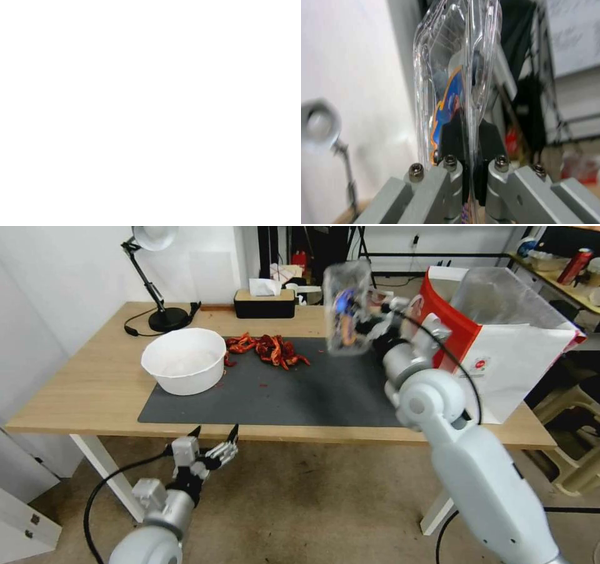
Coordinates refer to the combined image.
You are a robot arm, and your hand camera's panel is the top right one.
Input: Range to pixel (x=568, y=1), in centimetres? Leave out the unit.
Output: 191.1
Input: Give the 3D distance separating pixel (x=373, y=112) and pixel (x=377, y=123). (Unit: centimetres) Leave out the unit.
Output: 4.1
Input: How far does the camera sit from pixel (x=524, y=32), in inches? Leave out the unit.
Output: 45.5
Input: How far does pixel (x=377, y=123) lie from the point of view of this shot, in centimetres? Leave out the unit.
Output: 79.6
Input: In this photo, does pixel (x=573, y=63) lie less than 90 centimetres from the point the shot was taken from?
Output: no
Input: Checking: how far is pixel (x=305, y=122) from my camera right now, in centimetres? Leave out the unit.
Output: 50.8
